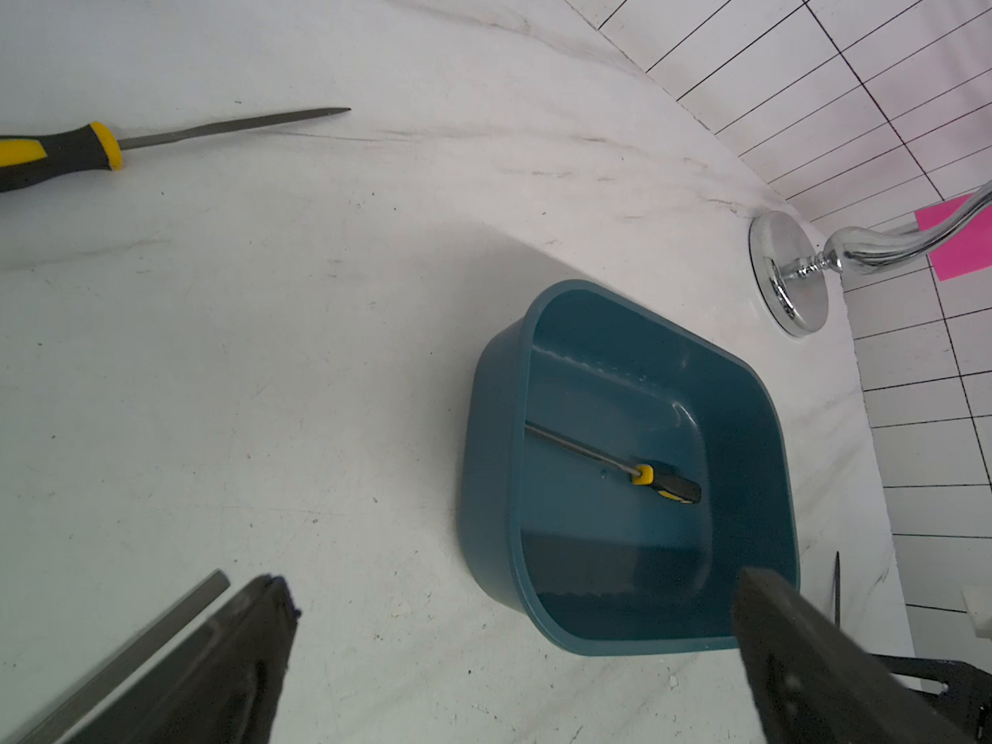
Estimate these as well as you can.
### how much left or right till im lined up with the dark teal storage box near (618,566)
Use meters. Number only. Use signs: + is right.
0.080

### What's the z-distance of the dark teal storage box near (618,566) from the camera, in meters? Number only.
0.307

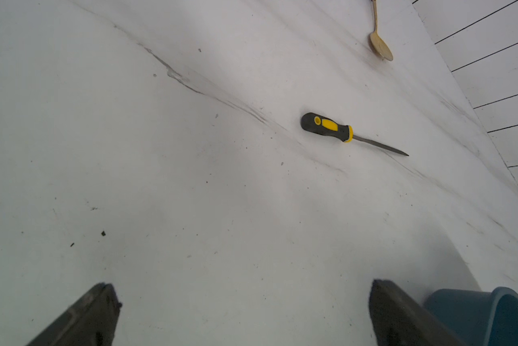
### how much left or right till im lined up with the gold spoon near (381,49)
Use meters. Number only. Use signs: + is right.
0.193

### What's the z-distance of the gold spoon near (381,49) from the camera, in meters? Number only.
0.352

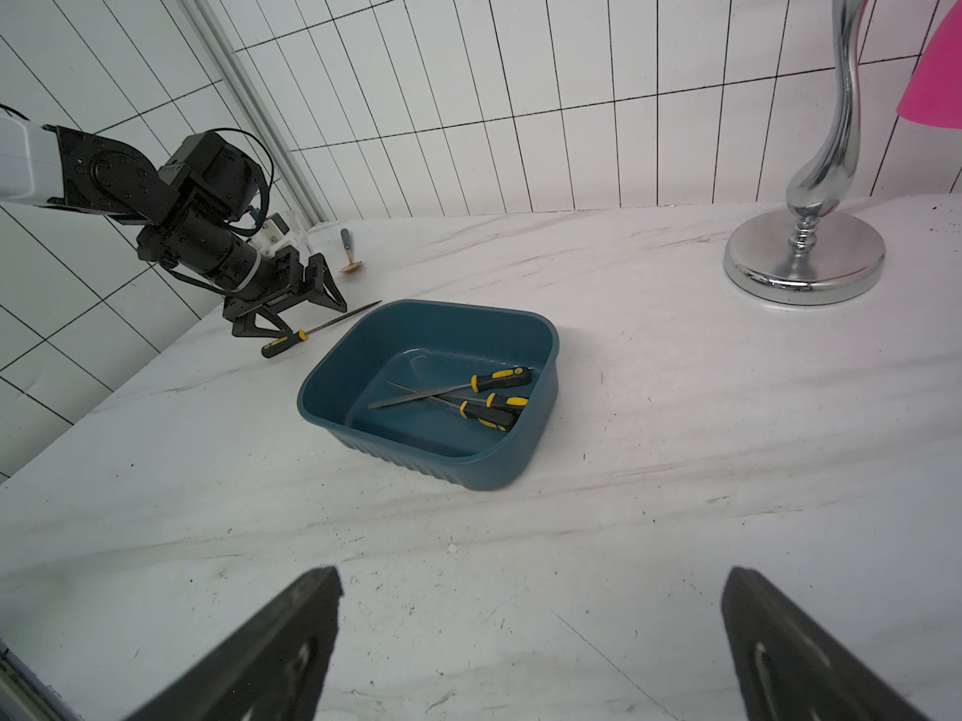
### how much left or right till im lined up with the dark teal storage box near (421,343)
Use meters. Number only. Positive means right.
-0.137

### What's the z-distance of the dark teal storage box near (421,343) from the camera, in meters? Number only.
0.481

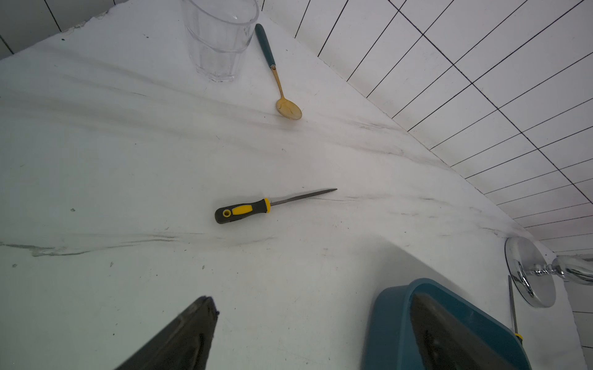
### how much left or right till im lined up with the gold spoon near (287,107)
Use meters. Number only. Count right as positive.
-0.027

### What's the z-distance of the dark teal storage box near (392,352) from the camera, in meters? Number only.
0.211

